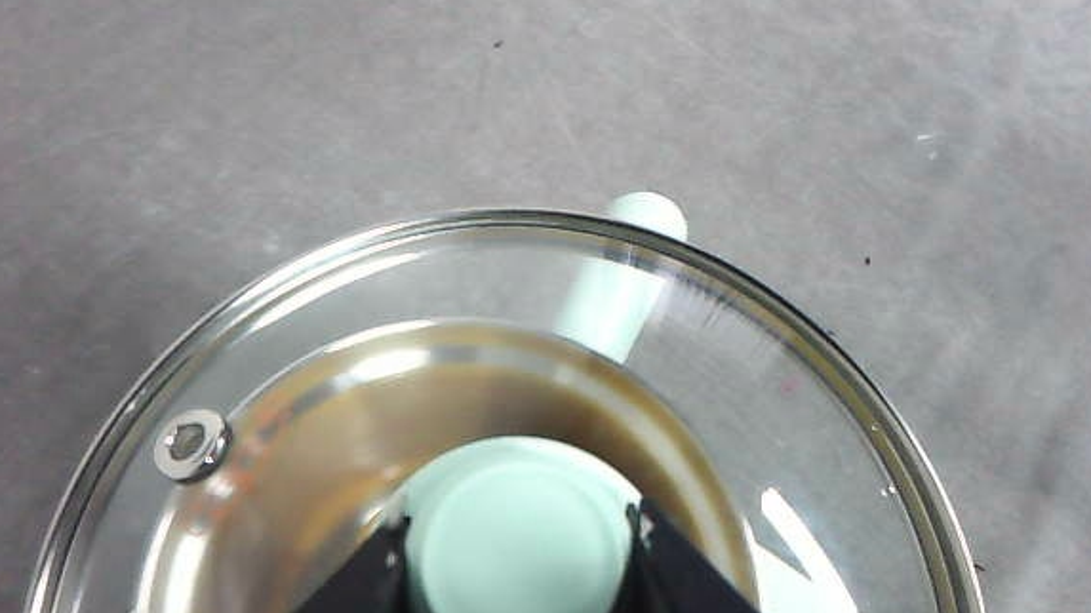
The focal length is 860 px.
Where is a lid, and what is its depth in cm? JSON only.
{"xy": [596, 364], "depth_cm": 17.1}
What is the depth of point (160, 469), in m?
0.150
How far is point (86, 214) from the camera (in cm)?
42.4
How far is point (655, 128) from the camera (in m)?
0.489
